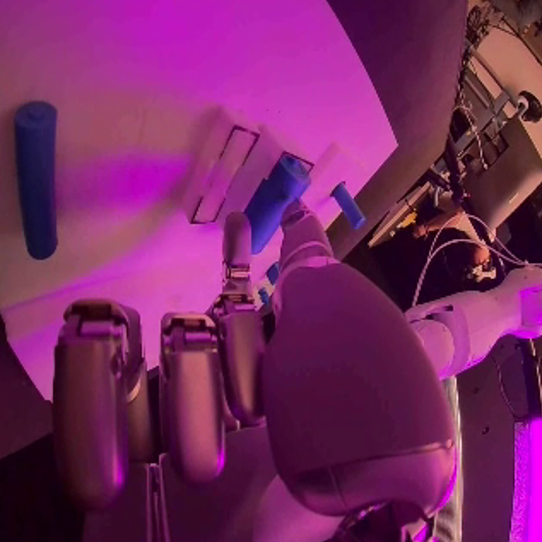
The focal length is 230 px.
Distance of the spot at pixel (192, 69) from the lens? -> 0.078 meters or so.
distance camera the spot at pixel (127, 207) -> It's 0.106 meters away.
The spot at pixel (371, 72) to the spot at pixel (192, 69), how far? -> Roughly 0.138 meters.
Guess how far the spot at pixel (125, 163) is from the lens. -> It's 0.088 meters away.
How far is the spot at pixel (168, 291) from me, looking through this camera? -> Maybe 0.191 meters.
Camera distance of the spot at pixel (159, 86)? -> That's 0.075 meters.
Estimate how far from the lens the spot at pixel (387, 110) is. -> It's 0.199 meters away.
Next, the distance between the spot at pixel (387, 110) and the spot at pixel (127, 207). -> 0.240 meters
